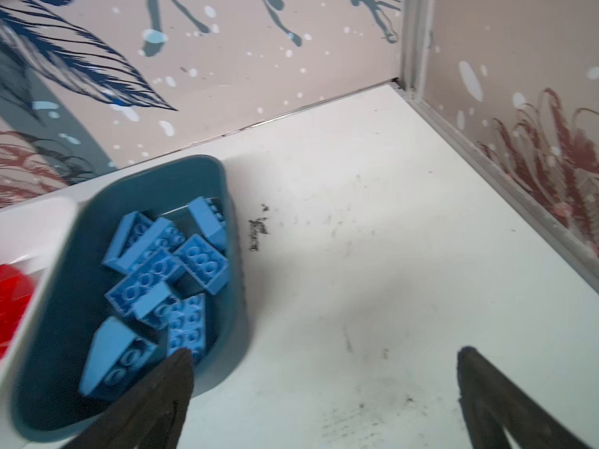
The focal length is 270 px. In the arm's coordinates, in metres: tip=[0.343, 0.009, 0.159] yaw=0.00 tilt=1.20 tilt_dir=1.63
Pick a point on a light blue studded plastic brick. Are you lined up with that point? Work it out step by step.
Light blue studded plastic brick: at (162, 267)
Spot straight below the gripper: (355, 414)
Error right in the picture ≈ -0.195 m
Error up in the picture ≈ 0.123 m
Picture right, in the arm's axes = (cos(yaw), sin(yaw)) = (cos(0.00), sin(0.00)) = (1.000, 0.000)
Picture up, in the arm's axes = (-sin(yaw), cos(yaw)) = (0.000, 1.000)
Move = error right × picture right + error up × picture up = -0.195 × (1.000, 0.000) + 0.123 × (0.000, 1.000) = (-0.195, 0.123) m
Target = tip + move = (0.343, 0.009) + (-0.195, 0.123) = (0.148, 0.132) m
Length of the move = √((-0.195)² + 0.123²) = 0.231 m
Lined up (within 0.02 m)? 0.231 ≥ 0.02, so no
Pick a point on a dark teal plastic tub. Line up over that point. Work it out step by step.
Dark teal plastic tub: at (51, 412)
Spot straight below the gripper: (355, 414)
Error right in the picture ≈ -0.216 m
Error up in the picture ≈ 0.002 m
Picture right, in the arm's axes = (cos(yaw), sin(yaw)) = (cos(0.00), sin(0.00)) = (1.000, 0.000)
Picture up, in the arm's axes = (-sin(yaw), cos(yaw)) = (0.000, 1.000)
Move = error right × picture right + error up × picture up = -0.216 × (1.000, 0.000) + 0.002 × (0.000, 1.000) = (-0.216, 0.002) m
Target = tip + move = (0.343, 0.009) + (-0.216, 0.002) = (0.127, 0.011) m
Length of the move = √((-0.216)² + 0.002²) = 0.216 m
Lined up before the move (within 0.02 m)? 0.216 ≥ 0.02, so no
